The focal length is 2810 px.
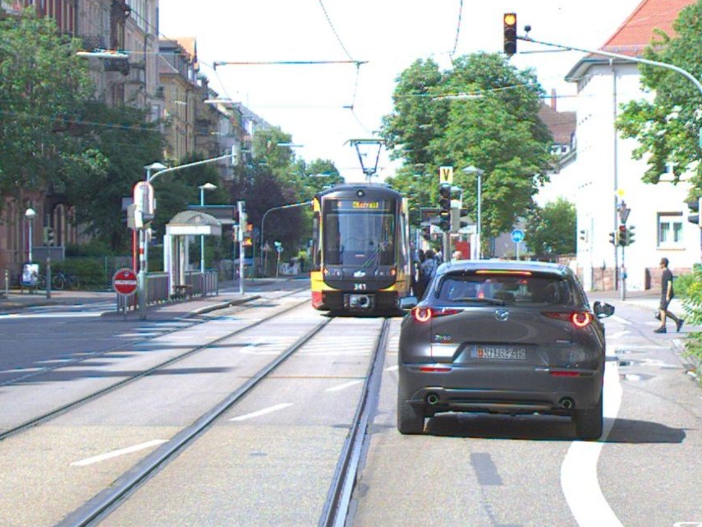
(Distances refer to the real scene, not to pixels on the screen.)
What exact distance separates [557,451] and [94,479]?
15.3 ft

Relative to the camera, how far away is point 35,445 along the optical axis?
2289 centimetres

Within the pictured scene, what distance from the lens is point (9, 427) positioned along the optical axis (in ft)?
83.5

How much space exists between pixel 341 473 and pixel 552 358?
3.83 m

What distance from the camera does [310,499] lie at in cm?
1776

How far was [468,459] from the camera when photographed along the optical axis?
70.0 feet

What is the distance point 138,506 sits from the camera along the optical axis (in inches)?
694

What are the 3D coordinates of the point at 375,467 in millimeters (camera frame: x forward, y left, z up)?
(20988, -182, -1510)

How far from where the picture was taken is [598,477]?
19841 mm

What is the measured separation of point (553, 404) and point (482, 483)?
4317 mm

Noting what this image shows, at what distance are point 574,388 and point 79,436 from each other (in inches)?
168

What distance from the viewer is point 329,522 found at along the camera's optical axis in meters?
16.2

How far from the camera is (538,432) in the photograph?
82.7ft

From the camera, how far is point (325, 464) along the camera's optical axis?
20.9 m

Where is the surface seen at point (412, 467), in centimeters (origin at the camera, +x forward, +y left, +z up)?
(2053, -45, -148)

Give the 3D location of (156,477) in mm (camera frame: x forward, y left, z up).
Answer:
(19513, 1351, -1473)

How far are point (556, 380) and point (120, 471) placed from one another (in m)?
4.78
